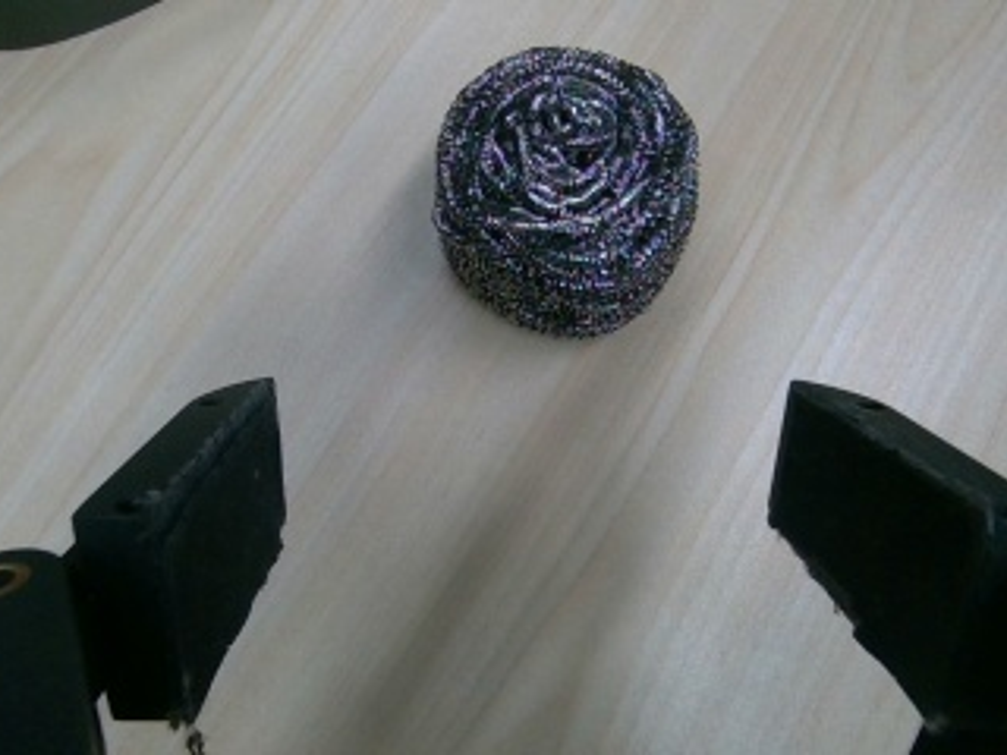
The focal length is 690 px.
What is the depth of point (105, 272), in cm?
17.5
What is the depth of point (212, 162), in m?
0.181
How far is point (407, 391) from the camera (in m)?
0.166
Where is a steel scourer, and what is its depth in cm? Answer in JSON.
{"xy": [564, 187], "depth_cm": 13.4}
